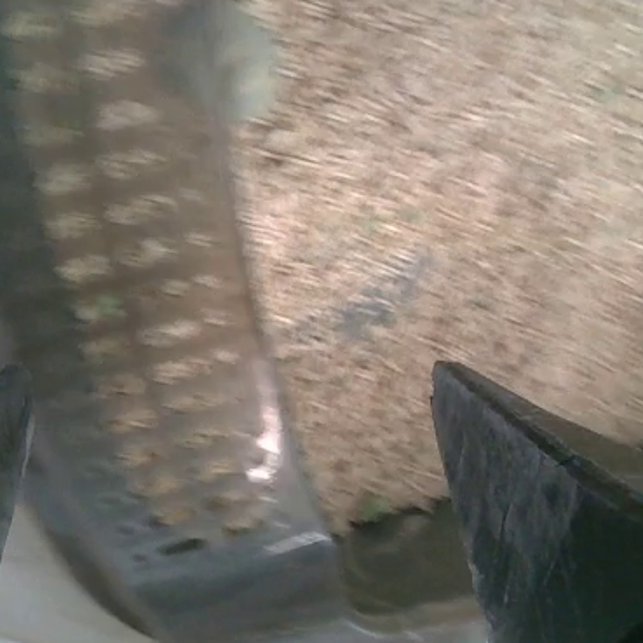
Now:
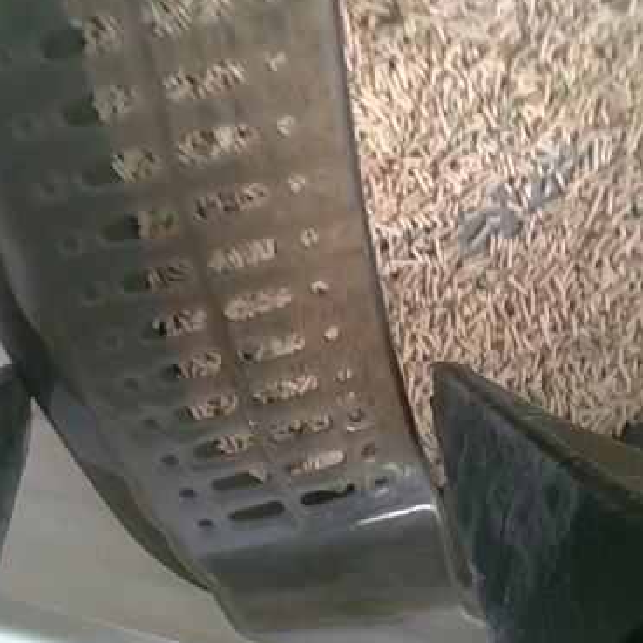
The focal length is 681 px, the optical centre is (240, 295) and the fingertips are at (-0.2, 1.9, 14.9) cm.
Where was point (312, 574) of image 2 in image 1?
[228, 598]
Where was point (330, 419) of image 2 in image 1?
[238, 464]
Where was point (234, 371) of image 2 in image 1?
[160, 425]
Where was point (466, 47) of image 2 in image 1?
[333, 183]
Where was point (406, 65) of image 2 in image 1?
[292, 195]
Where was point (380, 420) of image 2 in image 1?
[279, 468]
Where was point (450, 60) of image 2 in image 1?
[322, 191]
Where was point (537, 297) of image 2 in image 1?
[406, 372]
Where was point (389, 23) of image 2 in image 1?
[276, 164]
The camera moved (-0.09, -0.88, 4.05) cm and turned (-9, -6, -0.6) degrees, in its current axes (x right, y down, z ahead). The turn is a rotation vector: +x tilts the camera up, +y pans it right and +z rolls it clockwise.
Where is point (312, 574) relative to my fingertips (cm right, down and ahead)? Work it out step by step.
Match in image 1: (228, 598)
Lens distortion: small
With the camera's turn undone = (228, 598) rotated by (9, 6, 0.6) degrees = (296, 478)
Parallax in y = 478 - 574 = -96 px
Pixels from centre = 478 - 295 = 183 px
Depth = (focal length * move down - pixels from centre * move ahead) / parallax = (681 * (-0.88) - 183 * 4.05) / (-96) = (-599.28 - 741.15) / (-96) = -1340.43 / (-96) = 14.0 cm
Right of the camera = (x - centre x) * depth / focal length = (312 - 240) * 14.0 / 681 = 1.5 cm
Down from the camera = (y - centre y) * depth / focal length = (574 - 295) * 14.0 / 681 = 5.7 cm
From the fingertips = (right, down, depth) - fingertips = (1.5, 5.7, 14.0) - (-0.2, 1.9, 14.9) = (1.7, 3.8, -0.9) cm
If I closed now, would that point be between the fingertips? no
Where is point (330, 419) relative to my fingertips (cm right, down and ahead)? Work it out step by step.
Match in image 1: (238, 464)
Lens distortion: small
With the camera's turn undone = (238, 464) rotated by (9, 6, 0.6) degrees = (308, 355)
Parallax in y = 355 - 419 = -64 px
Pixels from centre = 355 - 295 = 60 px
Depth = (focal length * move down - pixels from centre * move ahead) / parallax = (681 * (-0.88) - 60 * 4.05) / (-64) = (-599.28 - 243) / (-64) = -842.28 / (-64) = 13.2 cm
Right of the camera = (x - centre x) * depth / focal length = (330 - 240) * 13.2 / 681 = 1.7 cm
Down from the camera = (y - centre y) * depth / focal length = (419 - 295) * 13.2 / 681 = 2.4 cm
From the fingertips = (right, down, depth) - fingertips = (1.7, 2.4, 13.2) - (-0.2, 1.9, 14.9) = (1.9, 0.5, -1.7) cm
If I closed now, would that point be between the fingertips? yes
